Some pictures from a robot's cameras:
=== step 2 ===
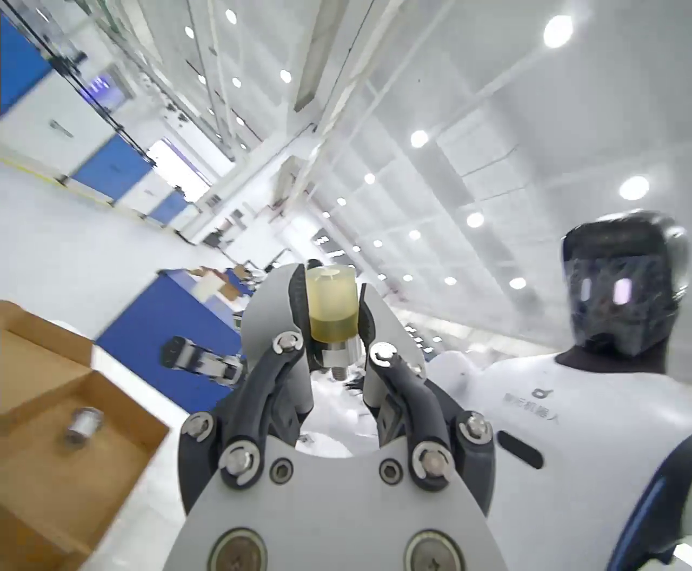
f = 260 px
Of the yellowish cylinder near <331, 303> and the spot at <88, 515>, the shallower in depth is the yellowish cylinder near <331, 303>.
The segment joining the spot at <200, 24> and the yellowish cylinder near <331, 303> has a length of 629 centimeters.
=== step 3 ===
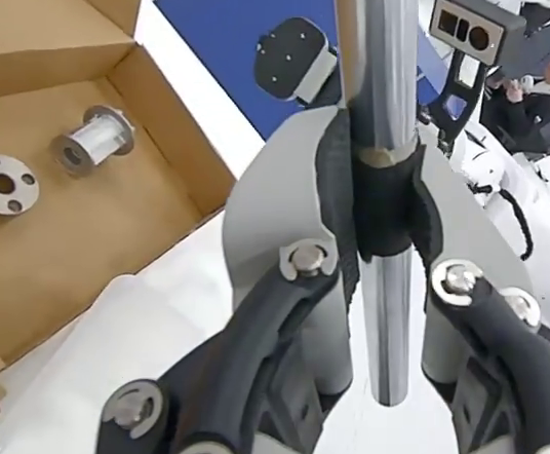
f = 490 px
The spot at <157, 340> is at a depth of 51 centimeters.
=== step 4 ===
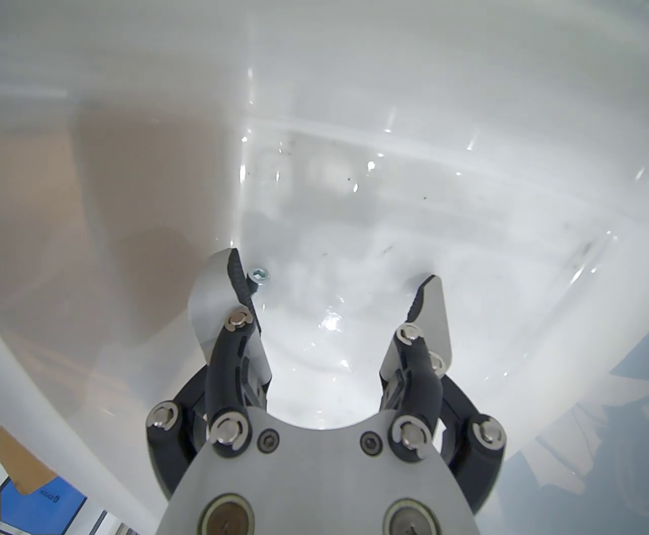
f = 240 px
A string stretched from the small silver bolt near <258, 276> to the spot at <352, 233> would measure 6 centimeters.
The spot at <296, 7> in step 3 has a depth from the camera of 97 centimeters.
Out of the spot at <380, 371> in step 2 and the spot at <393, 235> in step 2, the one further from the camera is the spot at <393, 235> in step 2.
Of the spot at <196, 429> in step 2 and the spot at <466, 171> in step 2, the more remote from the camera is the spot at <466, 171> in step 2.
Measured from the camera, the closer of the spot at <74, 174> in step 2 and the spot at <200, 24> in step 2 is the spot at <74, 174> in step 2.
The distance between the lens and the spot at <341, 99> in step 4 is 9 centimeters.
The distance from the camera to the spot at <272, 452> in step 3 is 7 centimeters.
